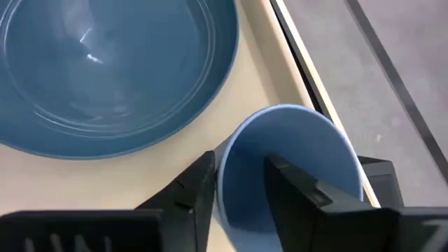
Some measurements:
Required end-effector translation to the light-blue cup at pixel [290, 164]? Report lengths in centimetres. A rough figure will do.
Right 2 cm; up 1 cm; back 2 cm.

